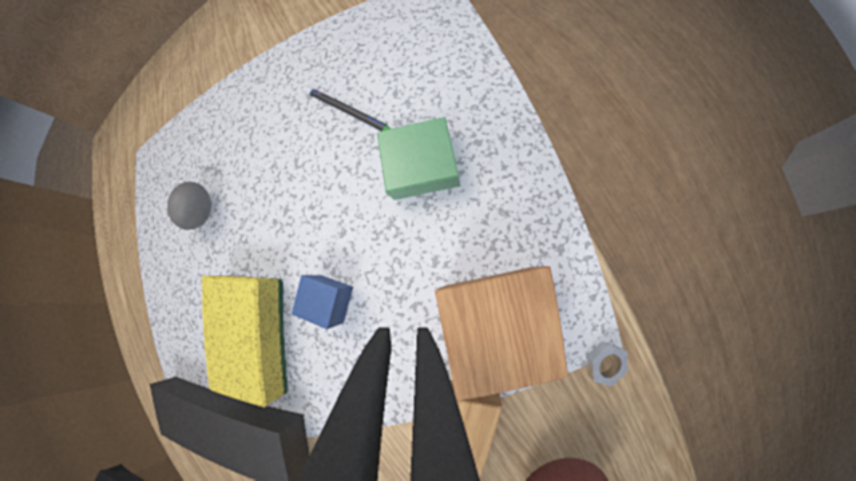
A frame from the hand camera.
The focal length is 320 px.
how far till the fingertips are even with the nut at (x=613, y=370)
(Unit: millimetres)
approx. 38 millimetres
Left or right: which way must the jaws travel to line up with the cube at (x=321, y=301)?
left
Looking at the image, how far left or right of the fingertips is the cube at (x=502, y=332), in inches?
1.7 inches to the right
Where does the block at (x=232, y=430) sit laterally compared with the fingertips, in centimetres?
14.2 centimetres to the left
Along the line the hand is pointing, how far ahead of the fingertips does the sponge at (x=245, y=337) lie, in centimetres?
approx. 5.6 centimetres
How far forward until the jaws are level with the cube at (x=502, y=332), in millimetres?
approx. 28 millimetres
